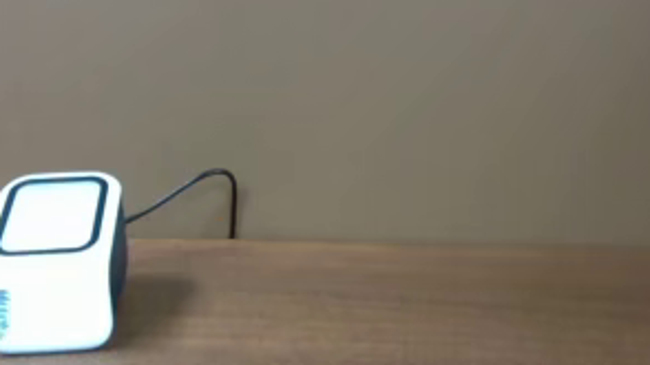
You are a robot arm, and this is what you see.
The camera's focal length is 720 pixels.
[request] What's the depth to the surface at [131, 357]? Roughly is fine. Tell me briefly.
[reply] Maybe 18 in.
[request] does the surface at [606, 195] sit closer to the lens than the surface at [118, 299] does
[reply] no
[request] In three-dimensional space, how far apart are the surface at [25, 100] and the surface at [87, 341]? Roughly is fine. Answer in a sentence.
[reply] My estimate is 10 in.
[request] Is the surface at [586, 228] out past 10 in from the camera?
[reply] yes
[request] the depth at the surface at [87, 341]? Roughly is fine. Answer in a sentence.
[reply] It's about 18 in away.
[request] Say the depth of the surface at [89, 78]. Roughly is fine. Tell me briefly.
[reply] Somewhere near 24 in.
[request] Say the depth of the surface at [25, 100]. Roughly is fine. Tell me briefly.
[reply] About 25 in from the camera.
